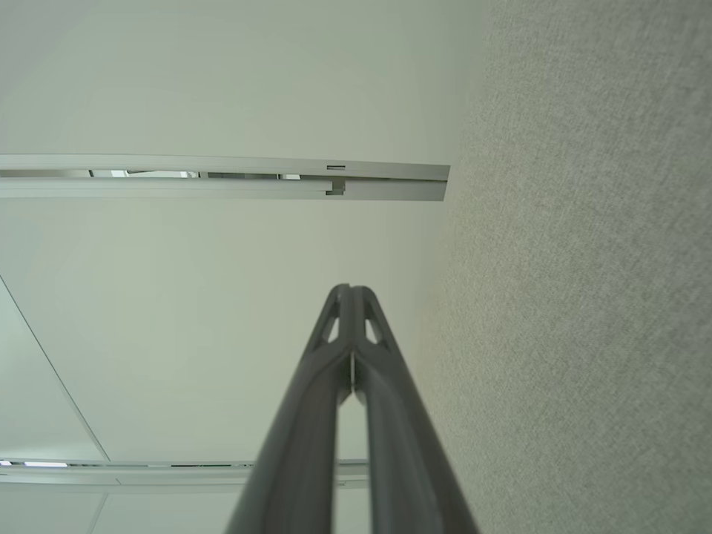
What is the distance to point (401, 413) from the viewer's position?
0.217 ft

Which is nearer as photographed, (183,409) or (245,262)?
(245,262)

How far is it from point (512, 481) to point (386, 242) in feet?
1.85

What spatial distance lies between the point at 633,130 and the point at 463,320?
213mm

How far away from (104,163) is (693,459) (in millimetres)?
814

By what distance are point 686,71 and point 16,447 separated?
63.96 inches

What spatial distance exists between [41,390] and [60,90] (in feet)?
2.63

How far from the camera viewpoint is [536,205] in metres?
0.22

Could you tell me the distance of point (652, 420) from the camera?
5.85 inches

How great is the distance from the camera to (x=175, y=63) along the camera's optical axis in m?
0.57

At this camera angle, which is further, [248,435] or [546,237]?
[248,435]

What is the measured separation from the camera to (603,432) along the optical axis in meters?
0.17

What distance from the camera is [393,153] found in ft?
2.26

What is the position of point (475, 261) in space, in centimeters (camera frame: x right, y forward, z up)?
(10.0, 31.3, 0.5)

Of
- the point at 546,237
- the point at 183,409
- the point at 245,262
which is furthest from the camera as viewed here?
the point at 183,409

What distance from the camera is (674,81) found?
0.443 feet

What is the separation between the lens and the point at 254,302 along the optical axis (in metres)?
0.81

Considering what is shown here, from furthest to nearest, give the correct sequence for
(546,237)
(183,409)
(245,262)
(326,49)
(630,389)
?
1. (183,409)
2. (245,262)
3. (326,49)
4. (546,237)
5. (630,389)

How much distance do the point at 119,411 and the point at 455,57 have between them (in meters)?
1.16

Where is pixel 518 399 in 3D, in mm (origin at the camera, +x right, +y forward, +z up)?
(107, 246, -88)

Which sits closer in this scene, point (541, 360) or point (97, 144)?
point (541, 360)

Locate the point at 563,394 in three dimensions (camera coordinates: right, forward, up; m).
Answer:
(0.112, 0.201, -0.069)

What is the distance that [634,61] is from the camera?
15.3 centimetres
